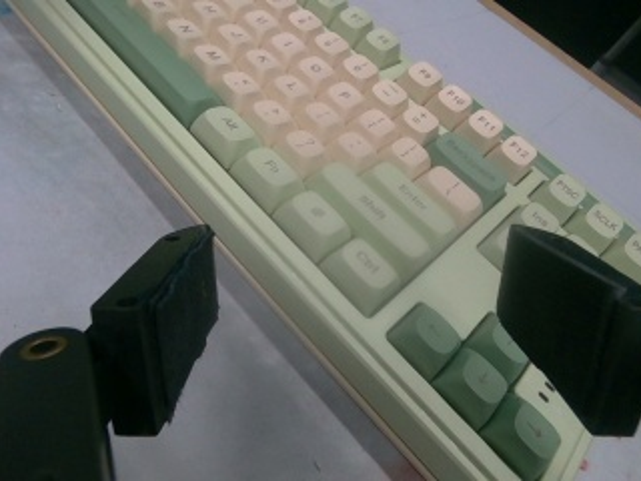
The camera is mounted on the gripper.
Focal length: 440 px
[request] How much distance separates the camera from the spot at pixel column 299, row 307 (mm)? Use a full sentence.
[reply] The z-distance from the camera to the spot at pixel column 299, row 307 is 138mm.
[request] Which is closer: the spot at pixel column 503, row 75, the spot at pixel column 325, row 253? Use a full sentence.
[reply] Between the spot at pixel column 503, row 75 and the spot at pixel column 325, row 253, the lens is nearest to the spot at pixel column 325, row 253.
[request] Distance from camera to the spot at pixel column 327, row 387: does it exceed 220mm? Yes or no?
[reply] no
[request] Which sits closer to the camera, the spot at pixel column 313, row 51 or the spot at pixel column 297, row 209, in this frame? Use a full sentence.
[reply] Of the two, the spot at pixel column 313, row 51 and the spot at pixel column 297, row 209, the one nearest the camera is the spot at pixel column 297, row 209.
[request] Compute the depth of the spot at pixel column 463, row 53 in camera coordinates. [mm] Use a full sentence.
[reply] The spot at pixel column 463, row 53 is at a depth of 330mm.
